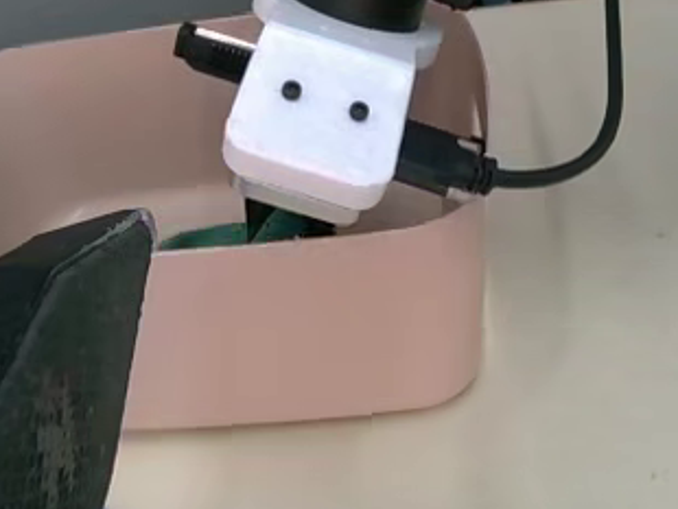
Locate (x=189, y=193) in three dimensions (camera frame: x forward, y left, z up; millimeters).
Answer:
(437, 75, 31)

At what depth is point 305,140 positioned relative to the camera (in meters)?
0.23

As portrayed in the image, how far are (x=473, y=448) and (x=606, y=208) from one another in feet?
0.46

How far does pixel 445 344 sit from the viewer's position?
308mm

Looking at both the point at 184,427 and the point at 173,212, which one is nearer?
the point at 184,427

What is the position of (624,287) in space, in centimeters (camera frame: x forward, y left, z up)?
(35.0, -11.6, -1.3)

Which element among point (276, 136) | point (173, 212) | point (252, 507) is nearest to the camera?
point (276, 136)

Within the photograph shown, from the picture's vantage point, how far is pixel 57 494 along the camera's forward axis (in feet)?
0.24

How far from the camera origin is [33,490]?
69mm

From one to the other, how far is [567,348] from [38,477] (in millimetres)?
286

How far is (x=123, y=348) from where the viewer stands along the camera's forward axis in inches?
3.66

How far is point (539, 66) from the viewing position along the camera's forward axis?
1.600 ft

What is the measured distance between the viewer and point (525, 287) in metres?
0.36

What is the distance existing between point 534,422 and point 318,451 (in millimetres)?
78

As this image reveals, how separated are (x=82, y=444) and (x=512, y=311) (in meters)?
0.29

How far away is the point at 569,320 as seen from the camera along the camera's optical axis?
1.127 feet

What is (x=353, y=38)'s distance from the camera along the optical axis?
241 mm

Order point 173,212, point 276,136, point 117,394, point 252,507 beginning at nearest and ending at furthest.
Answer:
point 117,394 < point 276,136 < point 252,507 < point 173,212

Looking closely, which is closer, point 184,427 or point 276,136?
point 276,136

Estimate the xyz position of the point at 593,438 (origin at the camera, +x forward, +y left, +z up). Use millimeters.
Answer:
(302, -87, -62)

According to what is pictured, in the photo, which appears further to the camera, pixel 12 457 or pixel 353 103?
pixel 353 103
